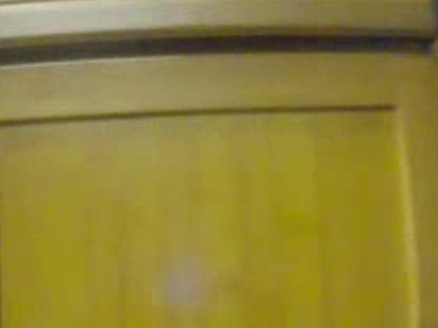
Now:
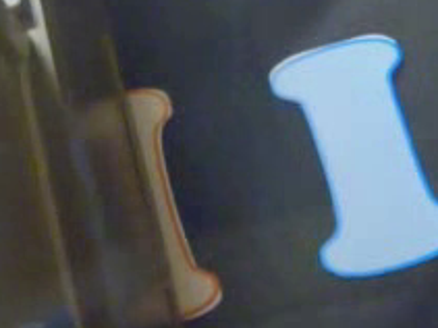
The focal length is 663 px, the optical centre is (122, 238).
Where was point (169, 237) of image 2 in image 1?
hidden
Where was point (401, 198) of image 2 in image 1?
out of view
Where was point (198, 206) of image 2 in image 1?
hidden
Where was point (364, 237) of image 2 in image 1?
out of view
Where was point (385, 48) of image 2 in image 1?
out of view
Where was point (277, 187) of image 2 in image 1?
hidden
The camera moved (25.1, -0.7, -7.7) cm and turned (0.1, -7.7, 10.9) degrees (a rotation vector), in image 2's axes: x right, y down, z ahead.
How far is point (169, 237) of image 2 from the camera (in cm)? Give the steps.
Match in image 1: hidden, so can't triangulate
Depth ≈ 74.2 cm
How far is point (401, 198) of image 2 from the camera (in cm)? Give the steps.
Match in image 1: out of view, so can't triangulate
Depth ≈ 69.0 cm
